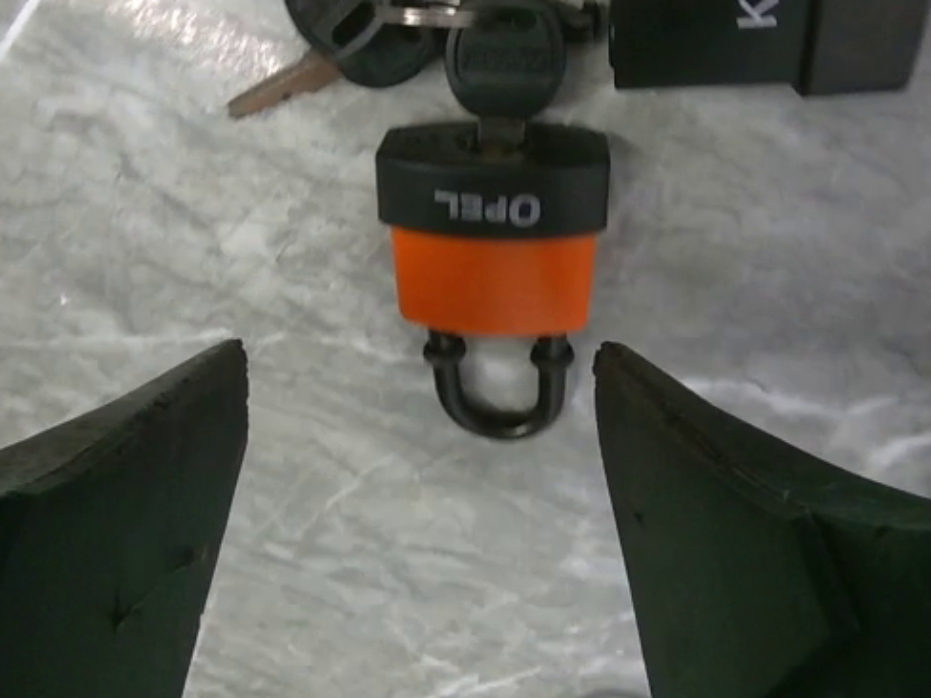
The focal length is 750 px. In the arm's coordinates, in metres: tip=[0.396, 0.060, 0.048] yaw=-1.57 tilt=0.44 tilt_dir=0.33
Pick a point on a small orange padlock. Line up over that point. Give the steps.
Small orange padlock: pixel (495, 225)
Where the gripper would land: (432, 322)
Error right in the picture ≈ 0.014 m
Error up in the picture ≈ 0.025 m
Picture right, in the arm's axes = (cos(yaw), sin(yaw)) = (cos(-1.57), sin(-1.57)) = (0.001, -1.000)
Picture up, in the arm's axes = (-sin(yaw), cos(yaw)) = (1.000, 0.001)
Move = error right × picture right + error up × picture up = 0.014 × (0.001, -1.000) + 0.025 × (1.000, 0.001) = (0.025, -0.014) m
New position = tip + move = (0.396, 0.060) + (0.025, -0.014) = (0.421, 0.046) m
Distance to move = √(0.025² + (-0.014)²) = 0.029 m
Lined up to begin with (within 0.02 m)? 0.029 ≥ 0.02, so no
